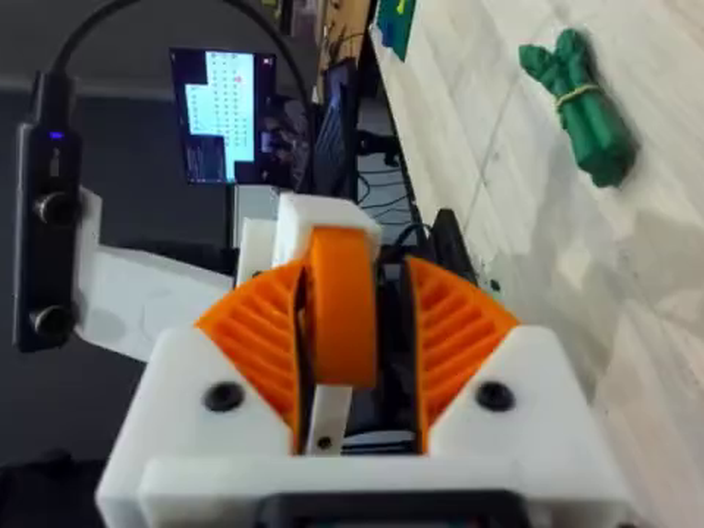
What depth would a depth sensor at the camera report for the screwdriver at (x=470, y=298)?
No screwdriver in view, so I can't say.
